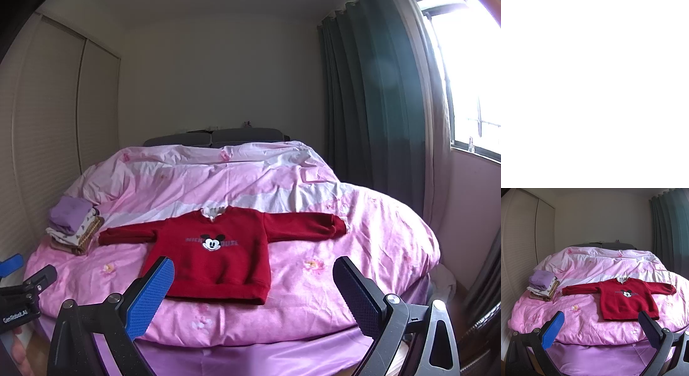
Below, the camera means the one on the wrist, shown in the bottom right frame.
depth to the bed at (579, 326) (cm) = 37.1
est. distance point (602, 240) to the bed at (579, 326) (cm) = 249.5
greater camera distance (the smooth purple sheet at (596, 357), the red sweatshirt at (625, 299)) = red sweatshirt
